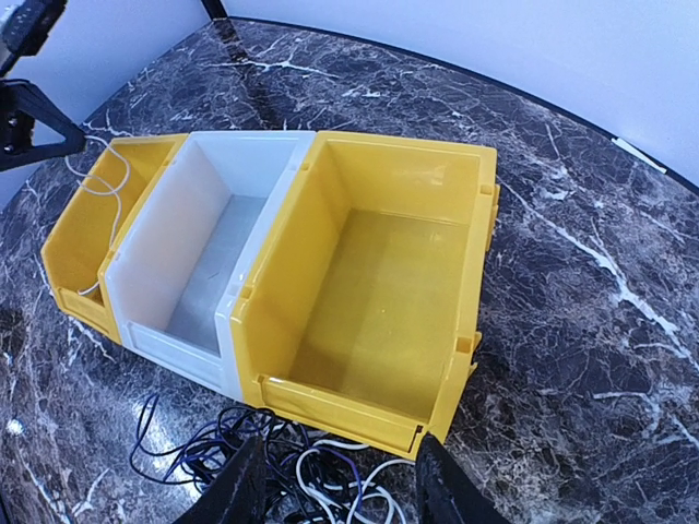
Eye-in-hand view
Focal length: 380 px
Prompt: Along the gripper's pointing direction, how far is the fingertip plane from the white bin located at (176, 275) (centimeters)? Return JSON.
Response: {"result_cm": 19.7}

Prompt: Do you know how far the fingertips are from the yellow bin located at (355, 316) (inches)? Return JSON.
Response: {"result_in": 6.5}

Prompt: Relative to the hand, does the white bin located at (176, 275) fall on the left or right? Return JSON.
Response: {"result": "left"}

